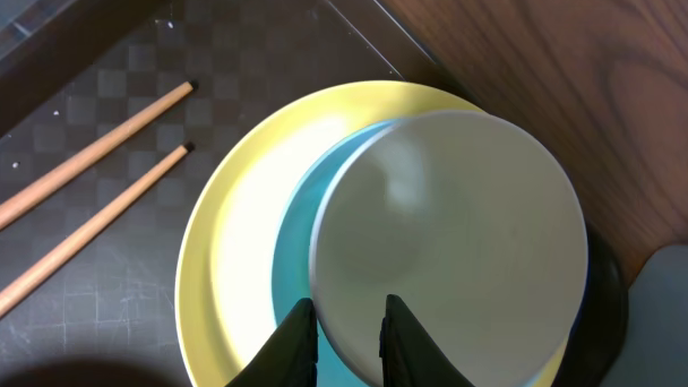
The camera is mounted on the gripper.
[request] the depth at the round yellow plate @ (228, 241), in inches? Round it. Return JSON.
[reply] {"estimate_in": 6}
[request] The light blue bowl @ (292, 234) — depth, in inches? Round it. Return JSON.
[reply] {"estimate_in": 5}
[request] point (576, 182) vs the small white cup @ (448, 231), which is further away
Return JSON.
[reply] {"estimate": "point (576, 182)"}
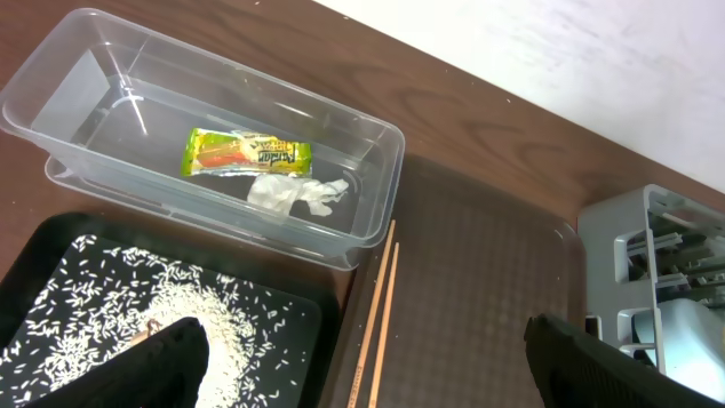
[request] the depth at the snack wrapper @ (245, 154), in inches? Round it. Return JSON.
[reply] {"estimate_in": 16}
[request] Point (522, 256) — depth, in inches? Round it. Return JSON.
[reply] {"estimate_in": 19}
[request] point (278, 117) vs point (586, 384), which is further away
Return JSON.
[reply] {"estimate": "point (278, 117)"}
